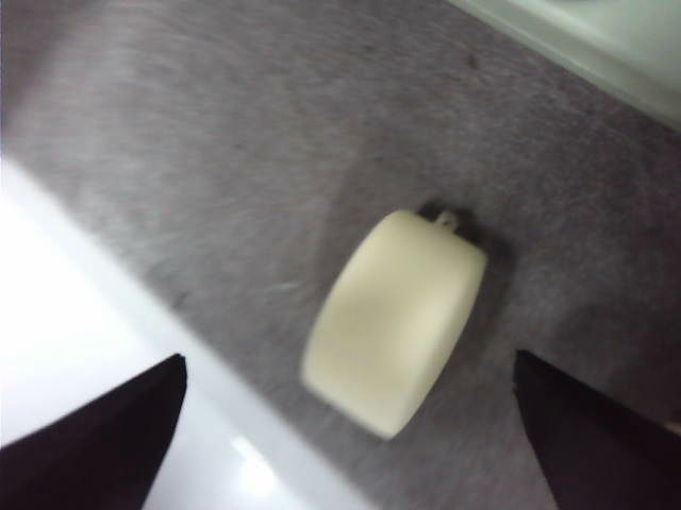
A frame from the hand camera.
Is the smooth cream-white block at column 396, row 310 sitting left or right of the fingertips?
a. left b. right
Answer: b.
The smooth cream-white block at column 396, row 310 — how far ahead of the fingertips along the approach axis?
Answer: 0.7 centimetres.
